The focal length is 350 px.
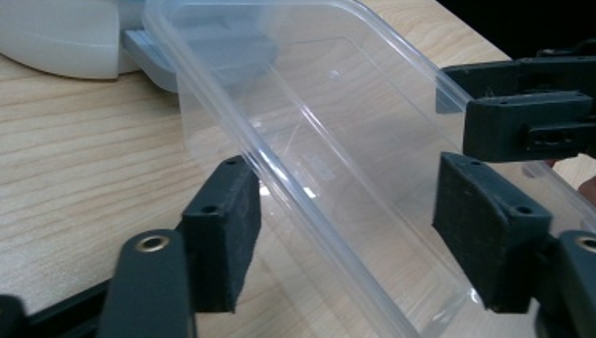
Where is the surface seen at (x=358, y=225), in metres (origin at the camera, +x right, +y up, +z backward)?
(0.029, -0.027, -0.167)

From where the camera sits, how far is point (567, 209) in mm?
108

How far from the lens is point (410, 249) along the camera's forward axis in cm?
17.0

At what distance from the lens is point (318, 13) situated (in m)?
0.173

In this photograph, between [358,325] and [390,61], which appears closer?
[358,325]

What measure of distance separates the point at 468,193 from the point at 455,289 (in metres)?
0.101

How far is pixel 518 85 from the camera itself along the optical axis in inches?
6.50

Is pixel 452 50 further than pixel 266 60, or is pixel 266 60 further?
pixel 452 50

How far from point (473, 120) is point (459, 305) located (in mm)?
87

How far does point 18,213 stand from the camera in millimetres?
120

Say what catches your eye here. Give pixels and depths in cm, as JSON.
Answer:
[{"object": "container", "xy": [319, 119], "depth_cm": 20.3}]

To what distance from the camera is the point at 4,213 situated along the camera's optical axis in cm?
11.8

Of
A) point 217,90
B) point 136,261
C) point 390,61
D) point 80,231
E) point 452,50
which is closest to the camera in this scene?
point 136,261

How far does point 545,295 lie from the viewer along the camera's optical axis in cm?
6.6

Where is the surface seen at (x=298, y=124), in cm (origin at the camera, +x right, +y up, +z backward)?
(0.1, 2.5, -19.7)

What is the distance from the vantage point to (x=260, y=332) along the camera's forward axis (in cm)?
12.2

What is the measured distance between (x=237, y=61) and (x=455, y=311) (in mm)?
153

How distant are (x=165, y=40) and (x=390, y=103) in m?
0.120
